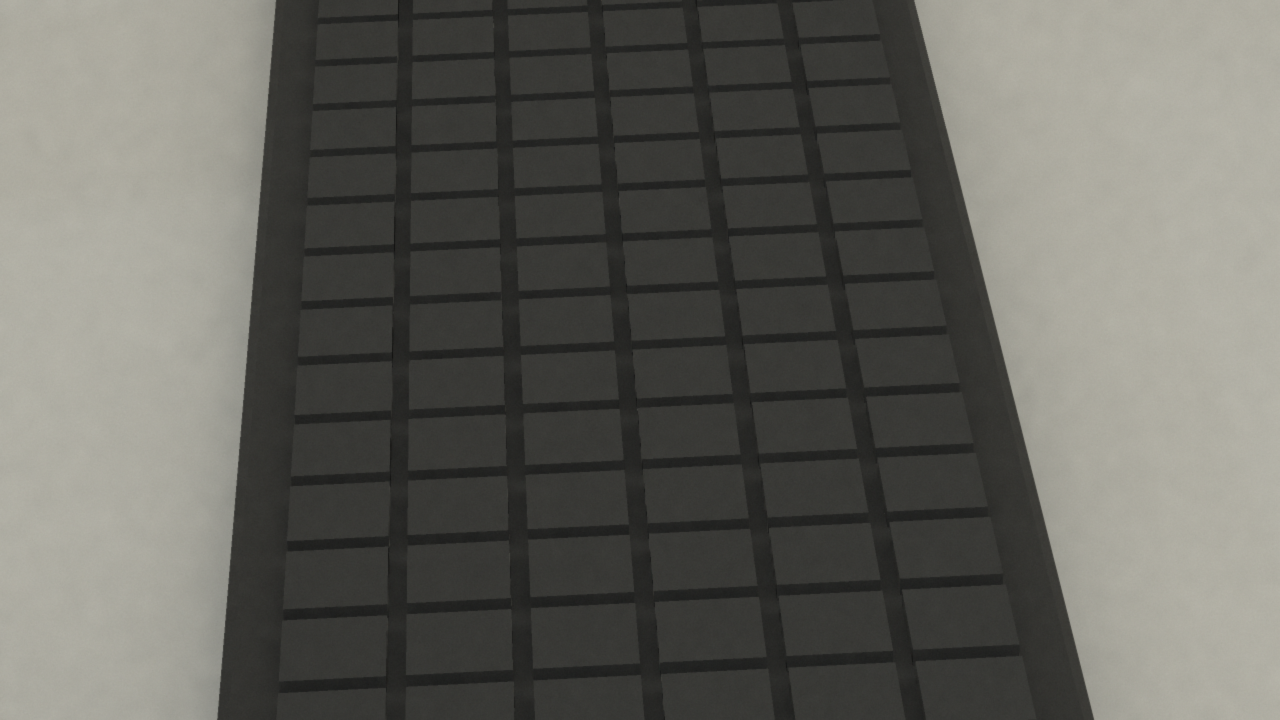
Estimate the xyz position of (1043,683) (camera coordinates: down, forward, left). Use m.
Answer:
(0.048, 0.572, -0.060)

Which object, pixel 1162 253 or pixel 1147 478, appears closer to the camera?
pixel 1147 478

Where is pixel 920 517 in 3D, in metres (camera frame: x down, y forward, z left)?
(0.025, 0.608, -0.044)

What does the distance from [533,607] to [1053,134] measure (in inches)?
8.12

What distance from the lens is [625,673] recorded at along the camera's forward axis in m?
0.575

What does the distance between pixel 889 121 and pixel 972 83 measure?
0.055 m

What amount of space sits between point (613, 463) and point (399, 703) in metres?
0.069

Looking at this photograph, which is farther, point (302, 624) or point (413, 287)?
point (413, 287)

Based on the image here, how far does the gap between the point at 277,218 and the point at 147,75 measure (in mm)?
96

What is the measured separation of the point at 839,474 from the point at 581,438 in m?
0.044

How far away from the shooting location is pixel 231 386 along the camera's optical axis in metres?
0.679

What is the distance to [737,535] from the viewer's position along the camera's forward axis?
60.3cm

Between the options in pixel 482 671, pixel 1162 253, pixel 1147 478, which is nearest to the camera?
pixel 482 671

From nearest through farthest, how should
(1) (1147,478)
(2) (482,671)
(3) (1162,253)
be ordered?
(2) (482,671), (1) (1147,478), (3) (1162,253)

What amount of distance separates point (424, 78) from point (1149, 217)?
14.2cm

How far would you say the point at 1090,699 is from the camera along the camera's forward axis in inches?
23.29

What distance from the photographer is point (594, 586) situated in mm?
592

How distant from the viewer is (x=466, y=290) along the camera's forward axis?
0.672 metres

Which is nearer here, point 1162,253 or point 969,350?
point 969,350

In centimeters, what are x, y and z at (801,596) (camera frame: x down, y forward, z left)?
(3.6, 58.8, -2.5)

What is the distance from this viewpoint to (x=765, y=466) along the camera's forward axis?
2.034 ft

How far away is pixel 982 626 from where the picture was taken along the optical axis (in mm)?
580

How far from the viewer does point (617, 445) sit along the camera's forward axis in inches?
24.67
